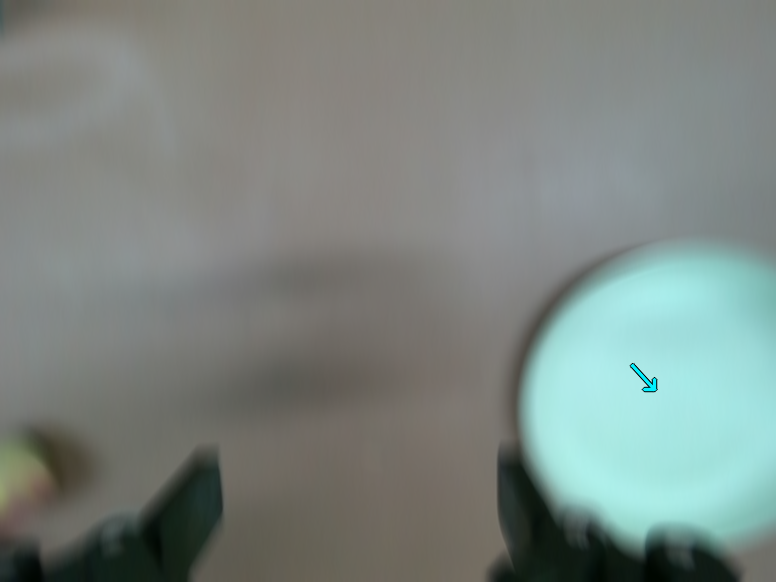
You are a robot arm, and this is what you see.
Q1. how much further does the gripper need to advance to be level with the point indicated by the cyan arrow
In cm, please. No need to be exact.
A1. It's 19 centimeters.

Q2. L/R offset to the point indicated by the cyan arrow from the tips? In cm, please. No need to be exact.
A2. Looks like 21 centimeters right.

